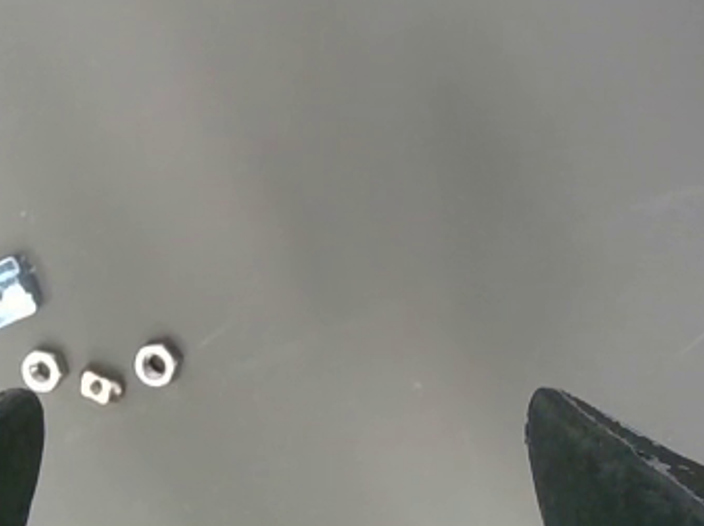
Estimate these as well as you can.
The depth of the hex nut located at 101,387 is 27.2 centimetres.
Relative to my fingers, the hex nut located at 101,387 is on my left.
The TCP must translate sideways to align with the small nut located at 40,370, by 8.5 centimetres to the left.
The forward offset of the small nut located at 40,370 from the gripper's fingertips along the gripper's pointing direction is 7.9 centimetres.
